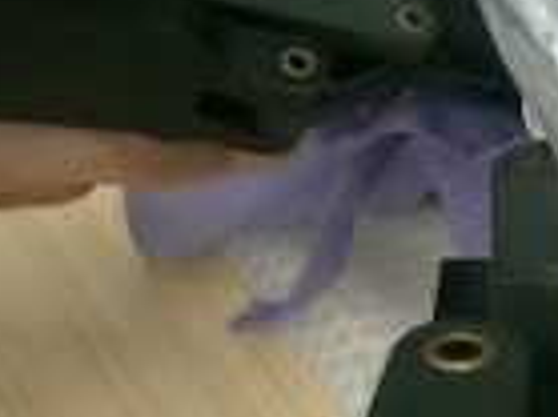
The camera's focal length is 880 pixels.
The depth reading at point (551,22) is 0.122 metres.
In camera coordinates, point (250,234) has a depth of 0.251 metres.
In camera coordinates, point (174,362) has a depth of 0.249 metres.
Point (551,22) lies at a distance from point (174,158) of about 0.063 metres.
